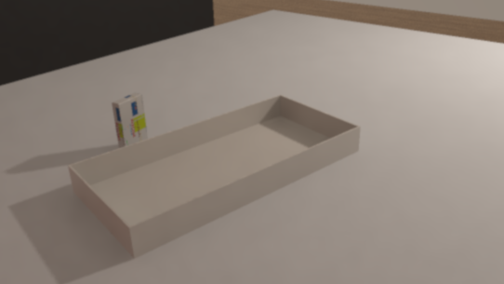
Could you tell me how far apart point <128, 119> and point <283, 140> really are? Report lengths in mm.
158
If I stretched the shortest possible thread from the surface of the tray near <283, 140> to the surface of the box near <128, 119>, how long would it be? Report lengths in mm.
32
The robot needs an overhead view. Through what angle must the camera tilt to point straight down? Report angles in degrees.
63
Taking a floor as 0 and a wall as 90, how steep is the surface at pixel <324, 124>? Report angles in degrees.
90
